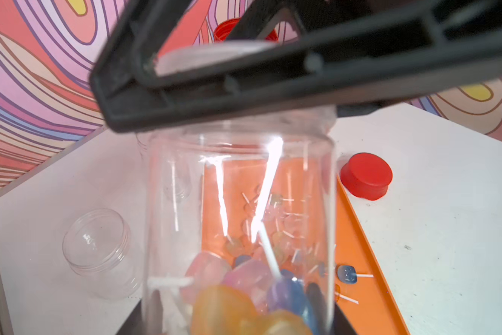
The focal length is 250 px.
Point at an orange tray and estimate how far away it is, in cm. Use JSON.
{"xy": [374, 316], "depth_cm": 29.4}
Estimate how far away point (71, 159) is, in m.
0.46
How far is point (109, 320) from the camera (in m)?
0.30
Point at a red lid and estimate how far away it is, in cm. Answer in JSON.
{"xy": [367, 175], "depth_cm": 38.9}
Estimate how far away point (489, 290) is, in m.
0.31
